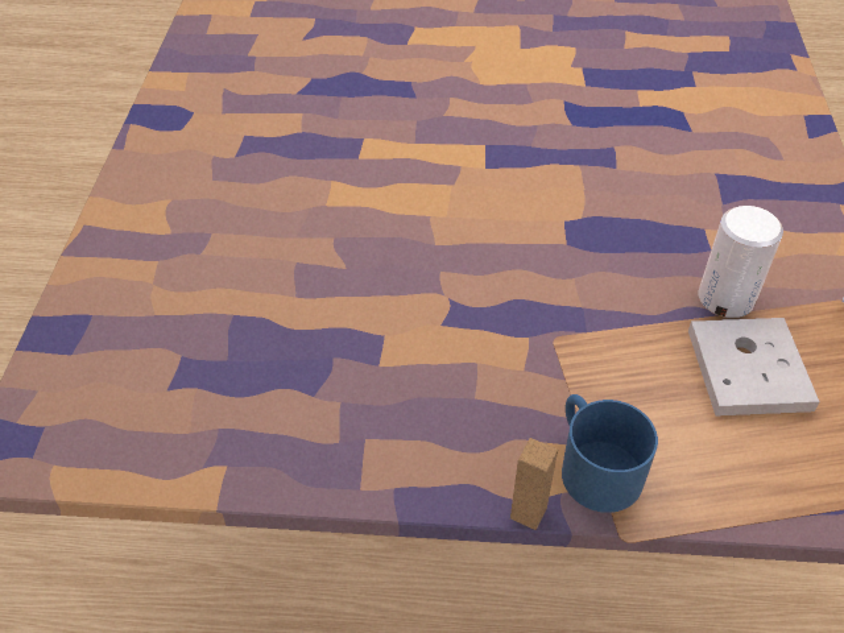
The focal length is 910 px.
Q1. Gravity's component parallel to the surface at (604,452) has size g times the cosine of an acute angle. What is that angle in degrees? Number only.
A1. 90

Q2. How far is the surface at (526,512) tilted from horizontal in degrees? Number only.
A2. 90

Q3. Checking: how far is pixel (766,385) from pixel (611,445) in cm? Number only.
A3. 18.7

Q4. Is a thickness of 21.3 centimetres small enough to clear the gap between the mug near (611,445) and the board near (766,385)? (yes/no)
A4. no

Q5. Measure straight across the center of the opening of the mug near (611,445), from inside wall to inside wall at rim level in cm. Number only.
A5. 7.9

